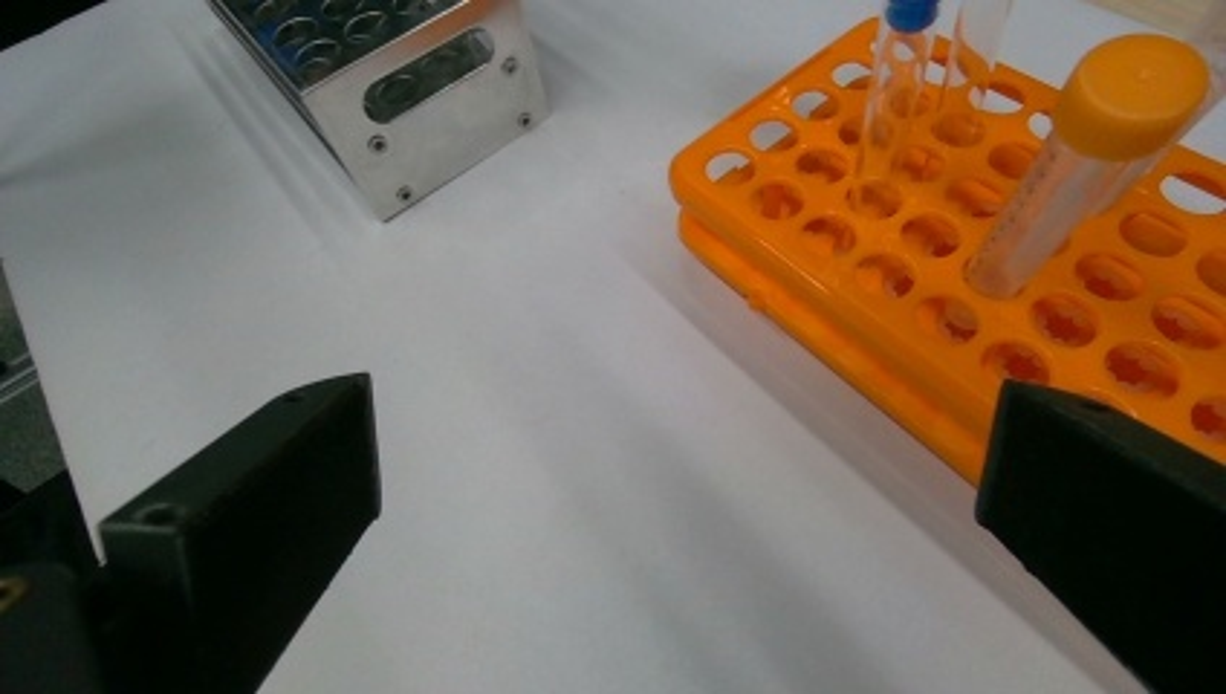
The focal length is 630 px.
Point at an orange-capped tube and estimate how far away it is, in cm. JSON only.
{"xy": [1085, 160], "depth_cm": 12.4}
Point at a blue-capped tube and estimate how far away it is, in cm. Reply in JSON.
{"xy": [900, 88], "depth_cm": 17.6}
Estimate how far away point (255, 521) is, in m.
0.07
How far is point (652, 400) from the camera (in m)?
0.24
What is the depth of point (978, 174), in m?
0.21
